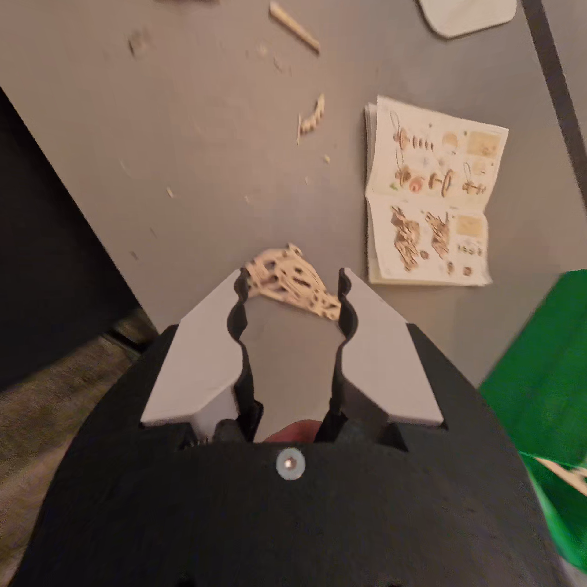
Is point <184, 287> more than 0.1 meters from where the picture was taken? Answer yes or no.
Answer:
Yes.
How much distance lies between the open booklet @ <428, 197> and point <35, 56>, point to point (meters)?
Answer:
Around 0.333 meters.
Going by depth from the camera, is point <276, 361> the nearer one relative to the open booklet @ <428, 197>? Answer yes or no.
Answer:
Yes.
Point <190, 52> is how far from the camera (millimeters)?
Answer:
Around 194 millimeters.
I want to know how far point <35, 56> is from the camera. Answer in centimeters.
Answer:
Around 16.2 centimeters.
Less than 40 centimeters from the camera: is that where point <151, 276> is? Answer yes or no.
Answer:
Yes.
